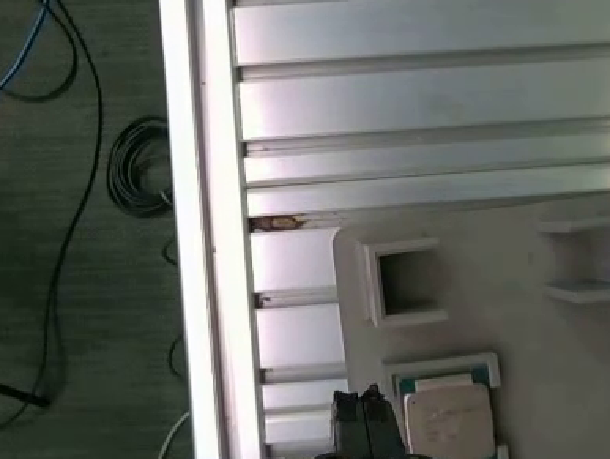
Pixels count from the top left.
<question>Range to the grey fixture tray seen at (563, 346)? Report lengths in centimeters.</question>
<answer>I'd say 32.1cm.</answer>
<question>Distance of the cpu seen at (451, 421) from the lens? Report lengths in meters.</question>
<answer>Its depth is about 0.308m.</answer>
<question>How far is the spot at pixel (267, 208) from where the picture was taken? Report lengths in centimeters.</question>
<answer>Roughly 33.0cm.</answer>
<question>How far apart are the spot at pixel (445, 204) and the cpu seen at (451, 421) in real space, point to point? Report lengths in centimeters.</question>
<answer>Approximately 11.0cm.</answer>
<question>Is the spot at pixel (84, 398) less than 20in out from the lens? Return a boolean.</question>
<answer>false</answer>
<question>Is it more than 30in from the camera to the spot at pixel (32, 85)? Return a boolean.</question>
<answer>true</answer>
